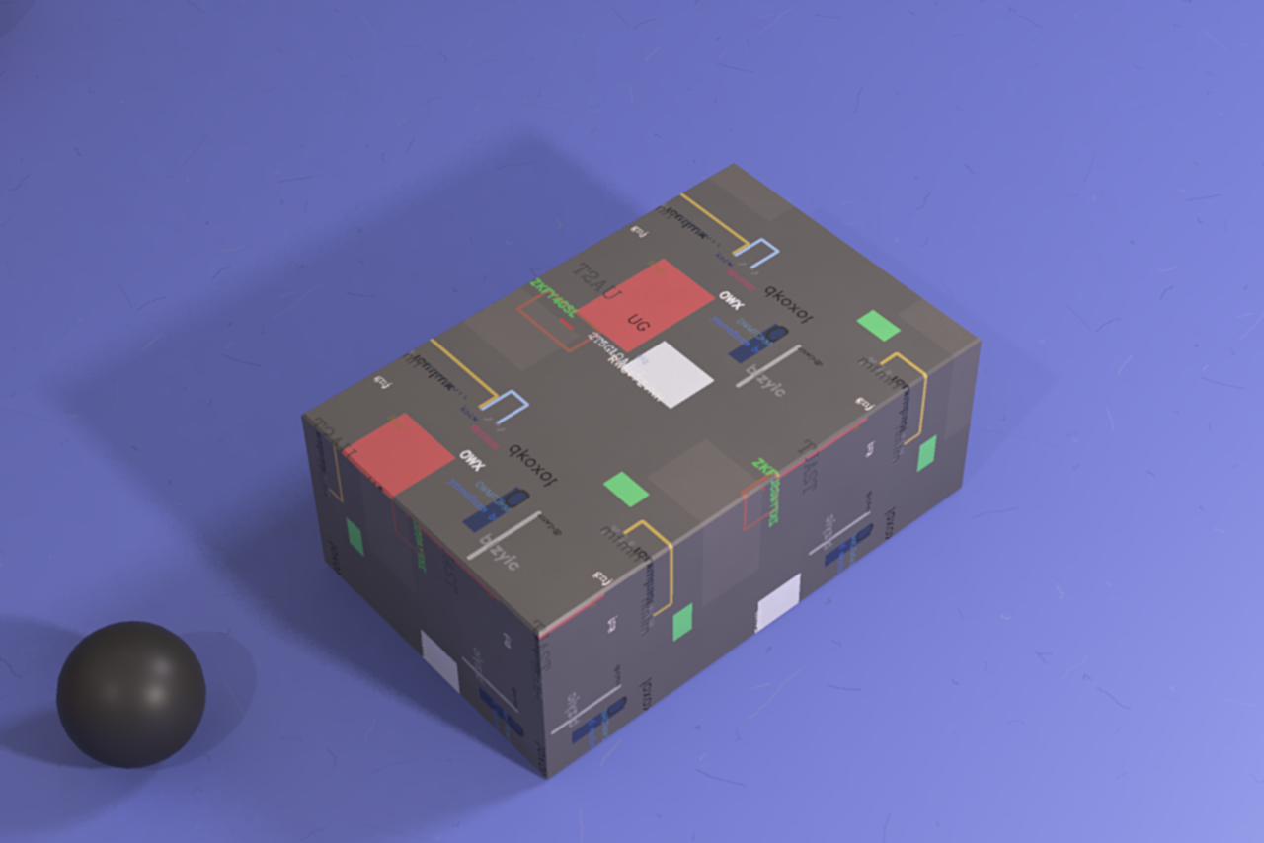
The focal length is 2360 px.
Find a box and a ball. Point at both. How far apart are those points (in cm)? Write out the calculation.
Box: at (640, 459), depth ≈ 63.8 cm
Ball: at (130, 694), depth ≈ 62.1 cm
Gap in the image plane ≈ 14.7 cm
Depth gap = 63.8 - 62.1 = 1.7 cm
Straight-line distance = √(gap in the image plane² + depth gap²) = √(14.7² + 1.7²) = 14.8 cm
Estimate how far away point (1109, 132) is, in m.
0.831
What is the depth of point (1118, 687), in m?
0.663
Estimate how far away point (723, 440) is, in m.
0.643
